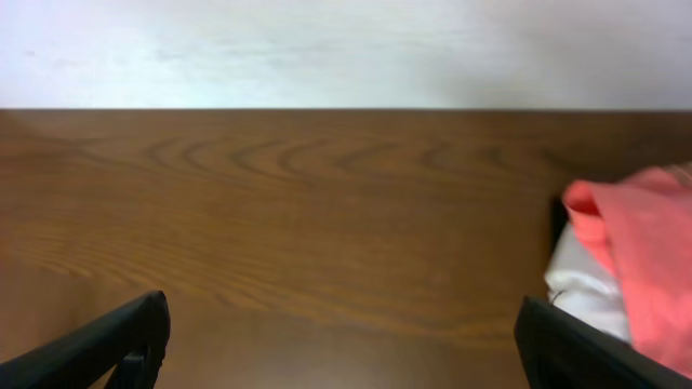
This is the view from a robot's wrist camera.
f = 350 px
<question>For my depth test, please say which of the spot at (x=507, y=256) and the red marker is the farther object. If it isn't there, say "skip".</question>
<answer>skip</answer>
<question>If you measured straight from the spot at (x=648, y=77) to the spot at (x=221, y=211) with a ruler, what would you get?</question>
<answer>Roughly 0.64 metres.</answer>
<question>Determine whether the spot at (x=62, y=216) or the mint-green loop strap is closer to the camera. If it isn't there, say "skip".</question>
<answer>skip</answer>
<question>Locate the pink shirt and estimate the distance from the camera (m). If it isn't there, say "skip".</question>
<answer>(x=638, y=249), 0.29 metres</answer>
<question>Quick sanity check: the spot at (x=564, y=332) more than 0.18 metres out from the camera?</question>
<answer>No.</answer>
